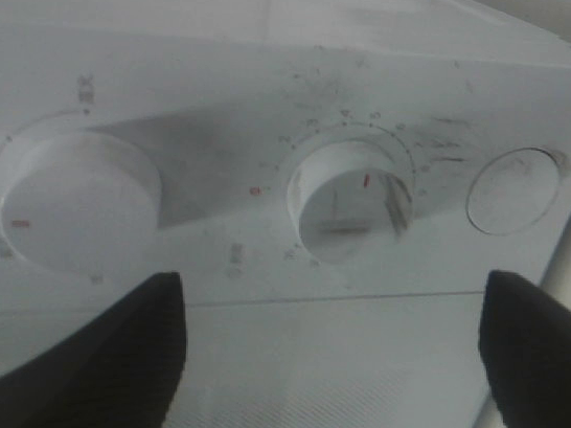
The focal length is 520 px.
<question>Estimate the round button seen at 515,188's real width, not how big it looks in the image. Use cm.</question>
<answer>approx. 4 cm</answer>
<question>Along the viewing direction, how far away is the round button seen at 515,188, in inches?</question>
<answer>approx. 7 in</answer>
